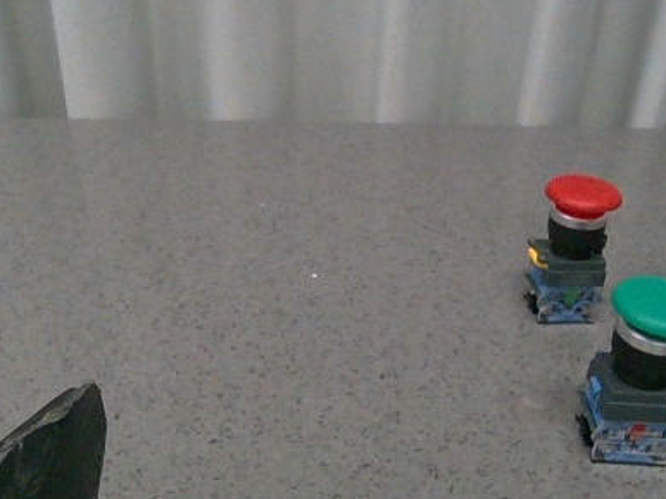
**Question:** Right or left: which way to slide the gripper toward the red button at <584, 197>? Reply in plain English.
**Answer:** To reach the red button at <584, 197>, the hand has to go right.

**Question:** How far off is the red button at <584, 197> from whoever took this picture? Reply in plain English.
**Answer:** The distance from the camera to the red button at <584, 197> is 34.6 centimetres.

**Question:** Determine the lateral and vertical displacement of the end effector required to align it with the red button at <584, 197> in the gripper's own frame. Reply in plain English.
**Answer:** The sideways and vertical offset from the gripper's axis to the red button at <584, 197> is 12.7 centimetres right and 8.1 centimetres down.

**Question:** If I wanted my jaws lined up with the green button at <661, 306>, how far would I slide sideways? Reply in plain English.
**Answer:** Measured sideways from the fingers, the position of the green button at <661, 306> is 12.2 centimetres right.

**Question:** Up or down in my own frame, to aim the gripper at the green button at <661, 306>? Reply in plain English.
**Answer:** To aim directly at the green button at <661, 306>, the end effector must shift, in its own frame, down.

